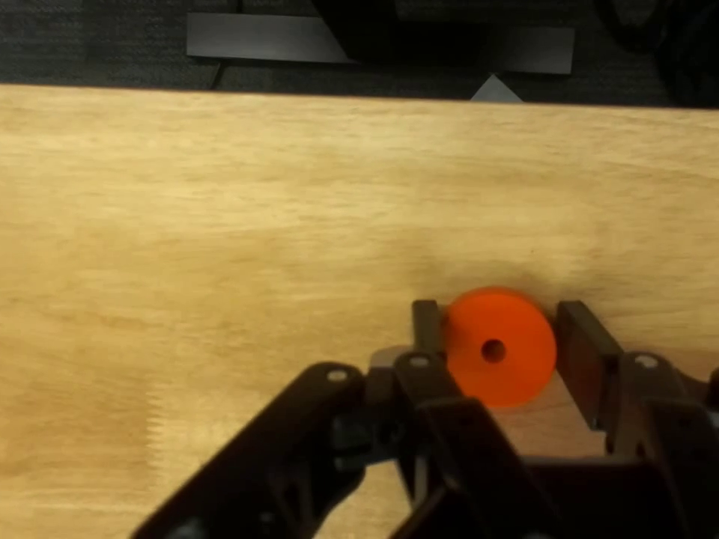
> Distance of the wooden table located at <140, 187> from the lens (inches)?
7.2
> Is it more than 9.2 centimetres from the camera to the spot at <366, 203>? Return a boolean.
true
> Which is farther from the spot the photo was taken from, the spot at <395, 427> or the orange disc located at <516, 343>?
orange disc located at <516, 343>
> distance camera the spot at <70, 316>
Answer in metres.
0.194
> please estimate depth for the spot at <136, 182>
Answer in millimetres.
184
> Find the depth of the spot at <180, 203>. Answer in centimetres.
18.2
